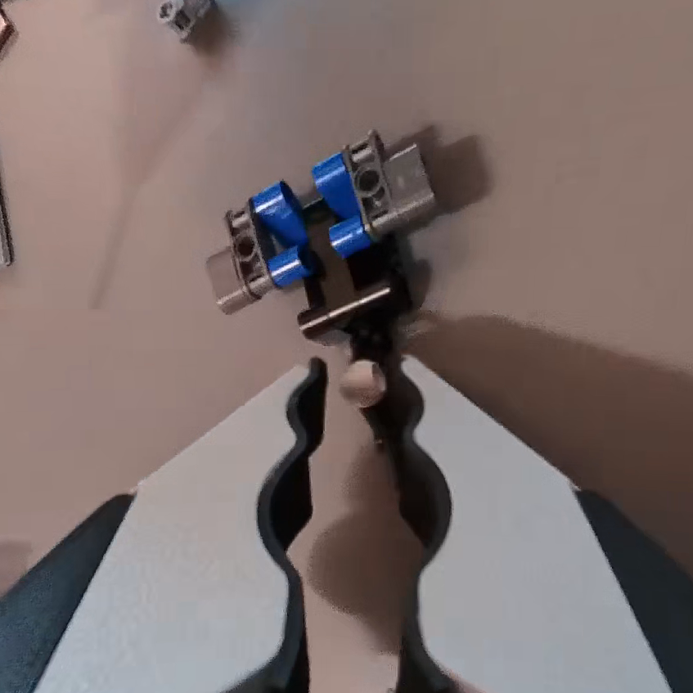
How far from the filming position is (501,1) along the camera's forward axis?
16.5 centimetres

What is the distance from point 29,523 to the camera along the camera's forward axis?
0.21 metres

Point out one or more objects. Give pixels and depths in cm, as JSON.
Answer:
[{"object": "white bush", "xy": [361, 383], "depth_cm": 14.3}]

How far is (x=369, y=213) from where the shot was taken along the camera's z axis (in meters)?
0.15

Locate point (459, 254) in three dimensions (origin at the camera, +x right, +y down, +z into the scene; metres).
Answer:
(0.027, -0.020, 0.158)

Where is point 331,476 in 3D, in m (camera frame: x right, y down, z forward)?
(-0.004, 0.034, 0.162)

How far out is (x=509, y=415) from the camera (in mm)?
145

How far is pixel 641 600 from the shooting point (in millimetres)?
74

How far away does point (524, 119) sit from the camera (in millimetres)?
157

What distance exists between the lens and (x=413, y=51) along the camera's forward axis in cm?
17.4

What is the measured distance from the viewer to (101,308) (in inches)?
8.19
